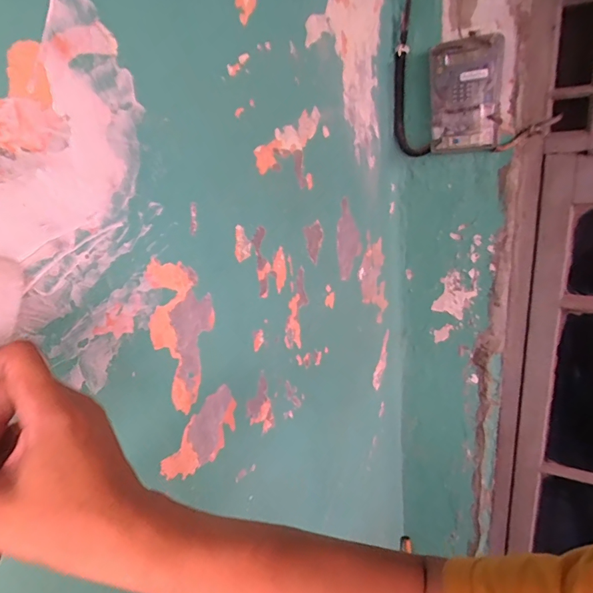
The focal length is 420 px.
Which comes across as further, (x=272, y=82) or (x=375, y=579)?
(x=272, y=82)

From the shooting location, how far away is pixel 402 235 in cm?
105.1

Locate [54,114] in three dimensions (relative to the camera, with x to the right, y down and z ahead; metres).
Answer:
(-0.192, -0.144, 0.336)

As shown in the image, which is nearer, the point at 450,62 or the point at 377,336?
the point at 450,62

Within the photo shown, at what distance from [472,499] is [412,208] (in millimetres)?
835

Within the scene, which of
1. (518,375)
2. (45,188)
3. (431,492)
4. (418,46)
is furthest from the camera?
(431,492)

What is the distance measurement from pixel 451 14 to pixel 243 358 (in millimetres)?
797

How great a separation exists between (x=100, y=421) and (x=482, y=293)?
0.937 metres

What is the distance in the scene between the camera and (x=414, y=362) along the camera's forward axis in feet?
3.791

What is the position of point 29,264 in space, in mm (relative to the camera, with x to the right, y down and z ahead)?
(-209, -25, 332)

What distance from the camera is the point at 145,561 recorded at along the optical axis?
0.232m

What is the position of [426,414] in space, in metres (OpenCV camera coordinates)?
(0.363, 0.330, 1.189)

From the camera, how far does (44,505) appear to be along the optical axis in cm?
21.5

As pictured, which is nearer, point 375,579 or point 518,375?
point 375,579

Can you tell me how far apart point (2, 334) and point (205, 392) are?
27.1 centimetres

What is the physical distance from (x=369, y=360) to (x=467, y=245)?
355 mm

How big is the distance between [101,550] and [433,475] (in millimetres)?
1194

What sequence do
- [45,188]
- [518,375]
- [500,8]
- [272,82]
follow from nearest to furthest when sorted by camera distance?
[45,188]
[272,82]
[500,8]
[518,375]

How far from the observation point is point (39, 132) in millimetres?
328

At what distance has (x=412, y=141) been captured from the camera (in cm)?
95.8

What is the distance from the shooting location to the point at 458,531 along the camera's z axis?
1261 mm

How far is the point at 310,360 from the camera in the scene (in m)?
0.751

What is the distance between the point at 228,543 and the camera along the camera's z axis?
0.271 m
